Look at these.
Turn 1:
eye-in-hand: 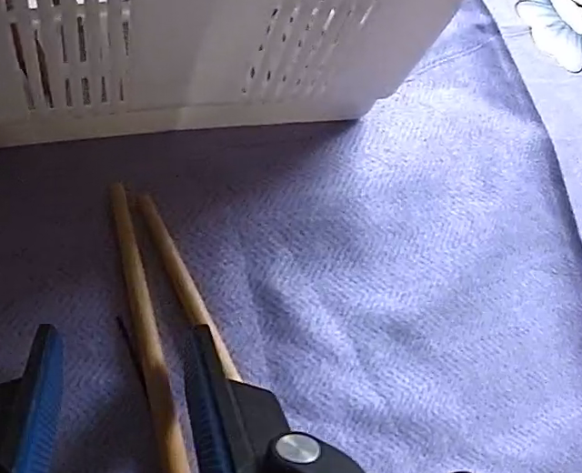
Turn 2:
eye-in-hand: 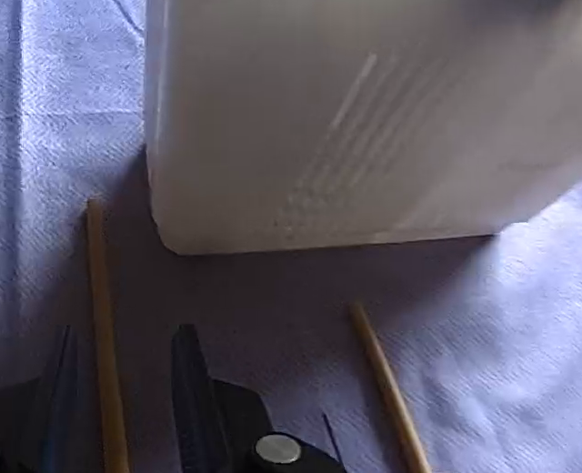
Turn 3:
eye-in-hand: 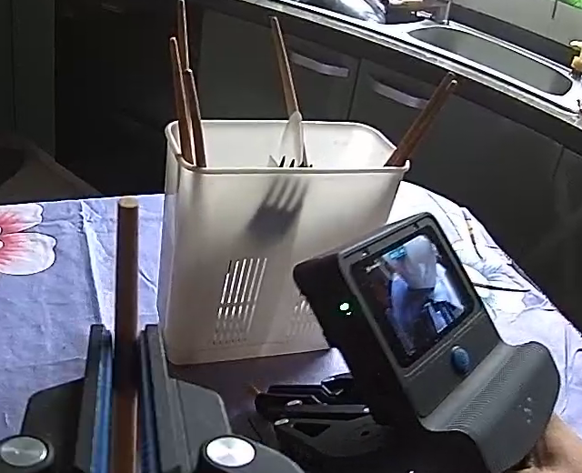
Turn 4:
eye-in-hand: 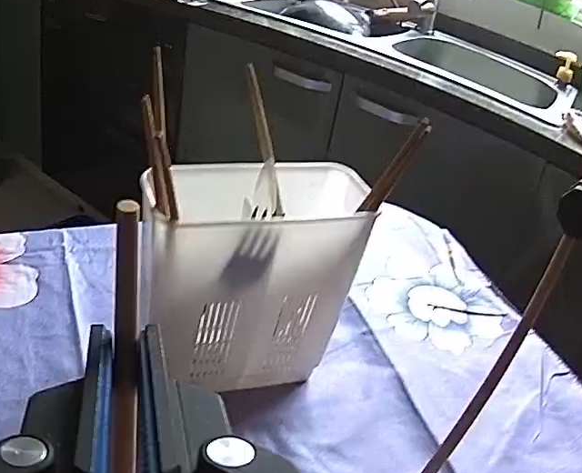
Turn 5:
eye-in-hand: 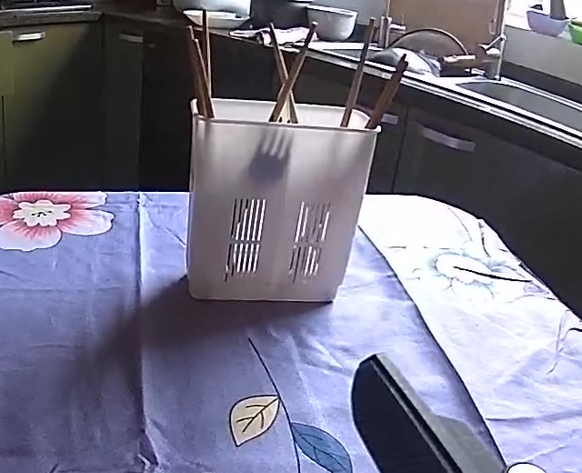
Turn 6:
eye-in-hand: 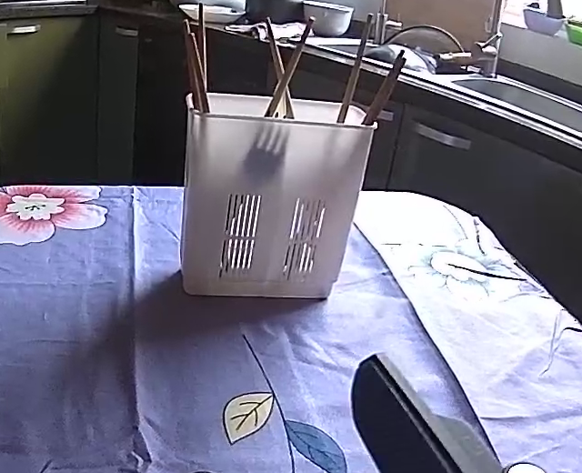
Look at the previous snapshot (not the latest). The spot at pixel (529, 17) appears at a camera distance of 139.5 centimeters.
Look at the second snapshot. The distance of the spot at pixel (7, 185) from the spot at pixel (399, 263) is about 13.3 centimeters.
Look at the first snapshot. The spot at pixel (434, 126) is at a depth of 19.0 centimeters.
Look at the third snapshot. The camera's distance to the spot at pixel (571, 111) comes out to 88.7 centimeters.
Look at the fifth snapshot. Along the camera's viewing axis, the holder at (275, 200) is 44.4 centimeters out.
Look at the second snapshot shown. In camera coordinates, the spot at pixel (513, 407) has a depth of 18.2 centimeters.
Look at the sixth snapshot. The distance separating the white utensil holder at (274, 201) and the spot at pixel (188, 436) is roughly 19.4 centimeters.
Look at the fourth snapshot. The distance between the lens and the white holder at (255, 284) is 34.9 centimeters.
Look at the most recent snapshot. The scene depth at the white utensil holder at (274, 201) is 44.3 centimeters.
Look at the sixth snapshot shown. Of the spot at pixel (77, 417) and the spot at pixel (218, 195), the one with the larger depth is the spot at pixel (218, 195).
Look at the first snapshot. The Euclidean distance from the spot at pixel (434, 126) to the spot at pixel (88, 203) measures 11.9 centimeters.
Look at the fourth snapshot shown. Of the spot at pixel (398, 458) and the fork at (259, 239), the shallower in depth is the fork at (259, 239).
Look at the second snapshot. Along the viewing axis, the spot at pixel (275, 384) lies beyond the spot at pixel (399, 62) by 7.0 centimeters.
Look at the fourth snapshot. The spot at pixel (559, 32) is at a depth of 126.0 centimeters.
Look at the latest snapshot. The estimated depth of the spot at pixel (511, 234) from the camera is 101.7 centimeters.
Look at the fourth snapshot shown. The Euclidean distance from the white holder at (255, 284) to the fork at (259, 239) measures 3.5 centimeters.
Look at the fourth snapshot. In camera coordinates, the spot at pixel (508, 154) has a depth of 90.3 centimeters.
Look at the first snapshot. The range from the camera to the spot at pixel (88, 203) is 14.4 centimeters.
